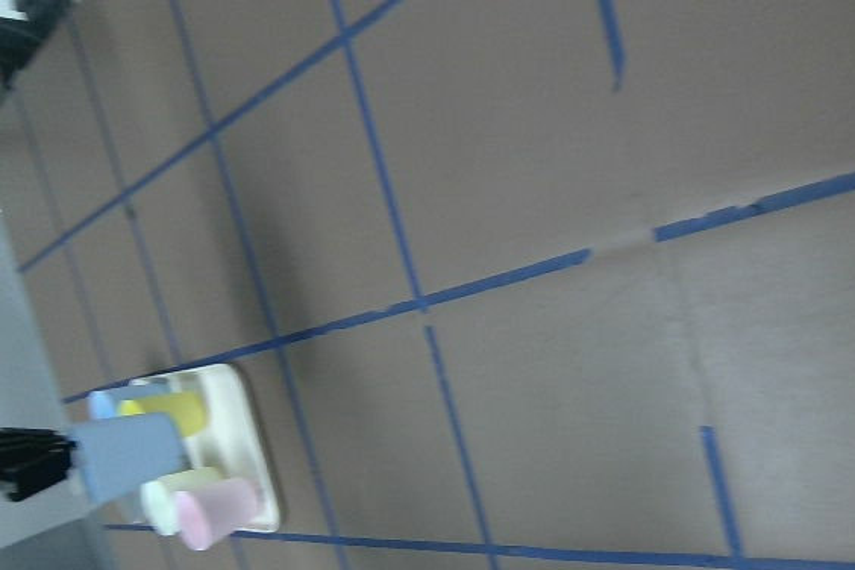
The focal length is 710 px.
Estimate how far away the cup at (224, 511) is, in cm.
83.7
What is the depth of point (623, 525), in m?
0.559
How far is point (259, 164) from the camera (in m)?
0.735
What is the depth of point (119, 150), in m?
0.910
